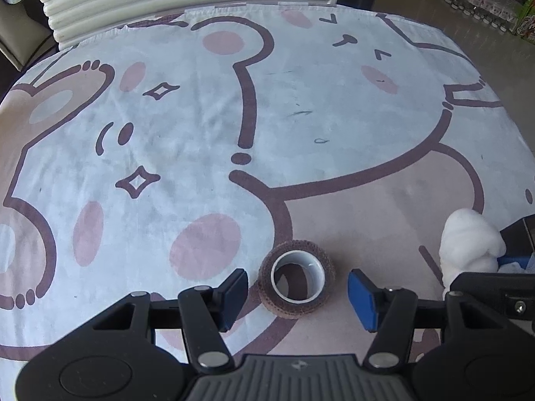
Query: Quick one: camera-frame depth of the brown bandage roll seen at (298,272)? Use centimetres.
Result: ~18.0 centimetres
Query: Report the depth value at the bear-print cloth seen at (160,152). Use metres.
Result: ~0.208 metres
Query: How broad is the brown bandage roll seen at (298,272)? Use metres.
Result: ~0.043 metres
